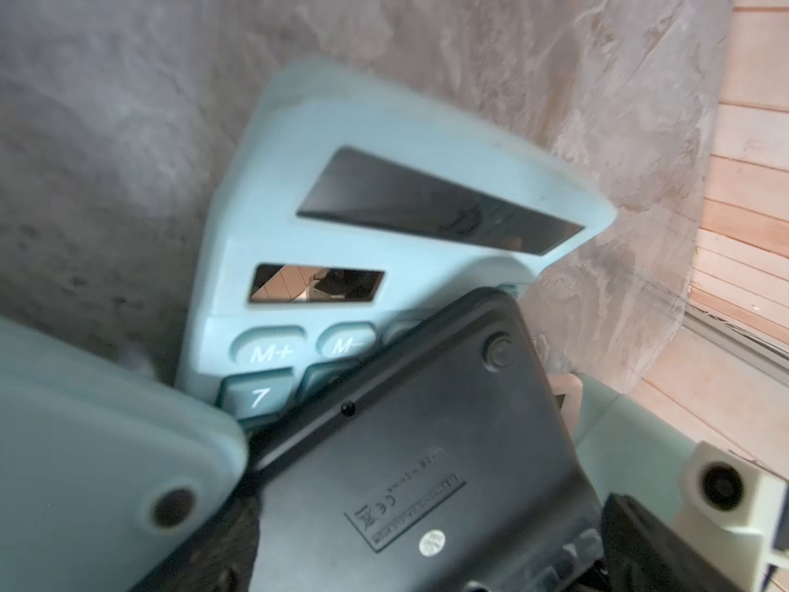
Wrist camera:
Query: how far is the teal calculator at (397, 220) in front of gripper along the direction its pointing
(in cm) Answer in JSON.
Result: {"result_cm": 1.9}
